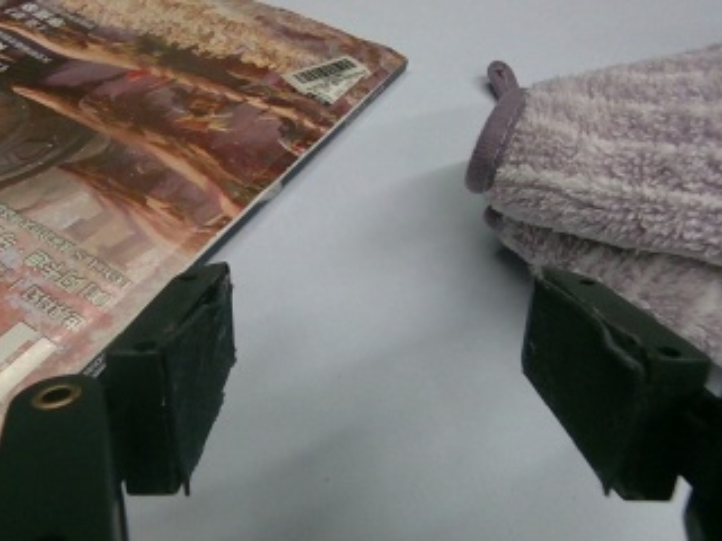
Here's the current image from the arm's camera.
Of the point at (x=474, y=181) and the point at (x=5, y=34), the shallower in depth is the point at (x=474, y=181).
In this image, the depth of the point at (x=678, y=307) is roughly 13.5 cm.
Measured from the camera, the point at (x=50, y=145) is 17.9 cm away.
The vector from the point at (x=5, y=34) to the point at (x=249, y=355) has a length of 20.8 cm.
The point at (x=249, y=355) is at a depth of 14.4 cm.
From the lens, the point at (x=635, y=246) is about 13.1 cm away.
